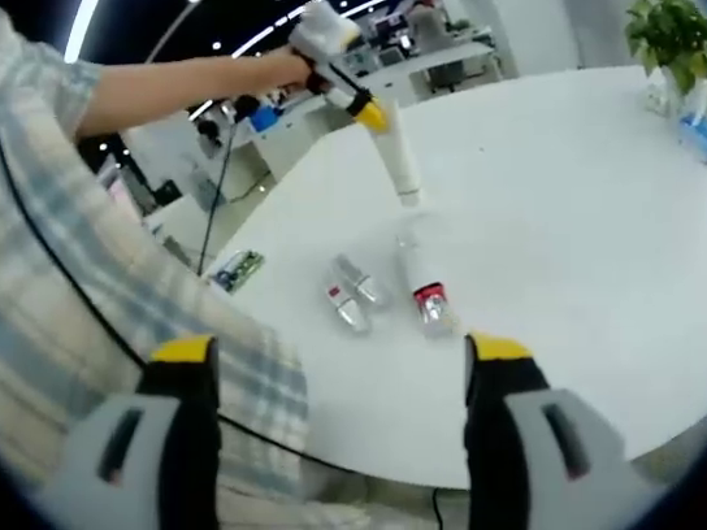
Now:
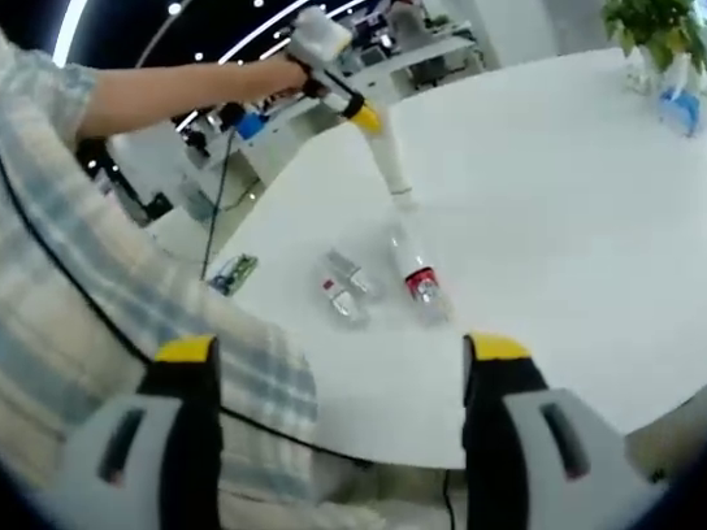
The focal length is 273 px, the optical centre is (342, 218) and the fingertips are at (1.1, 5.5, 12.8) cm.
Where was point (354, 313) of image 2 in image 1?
[359, 323]
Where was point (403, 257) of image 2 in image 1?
[412, 267]
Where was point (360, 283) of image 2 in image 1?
[368, 293]
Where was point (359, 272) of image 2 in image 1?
[367, 280]
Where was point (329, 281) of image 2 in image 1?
[336, 288]
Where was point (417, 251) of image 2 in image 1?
[426, 260]
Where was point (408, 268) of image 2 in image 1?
[417, 279]
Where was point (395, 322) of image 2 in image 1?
[400, 334]
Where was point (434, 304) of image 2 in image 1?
[441, 321]
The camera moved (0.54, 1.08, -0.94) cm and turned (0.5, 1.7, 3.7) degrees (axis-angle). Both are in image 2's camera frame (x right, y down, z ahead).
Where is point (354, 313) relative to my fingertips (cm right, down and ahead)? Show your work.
Same point in image 1: (359, 323)
Lens distortion: too large to triangulate
Depth by eye ~ 32.4 cm
Right of the camera ~ 1.5 cm
Down from the camera ~ 11.8 cm
From the fingertips = (right, down, depth) - fingertips = (1.5, 11.8, 32.4) - (1.1, 5.5, 12.8) = (0.4, 6.3, 19.6) cm
If I closed now, would that point be between the fingertips? no
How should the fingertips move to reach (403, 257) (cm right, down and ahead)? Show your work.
Same point in image 1: (412, 267)
Lens distortion: small
With the camera's turn undone = (412, 267) rotated by (-0.5, -1.7, -3.7) degrees = (407, 265)
Disparity in y = 265 - 257 = 8 px, too small to triangulate
Depth by eye ~ 32.4 cm
Right of the camera ~ 7.5 cm
Down from the camera ~ 4.8 cm
From the fingertips = (right, down, depth) - fingertips = (7.5, 4.8, 32.4) - (1.1, 5.5, 12.8) = (6.4, -0.7, 19.6) cm
If I closed now, would that point be between the fingertips? no
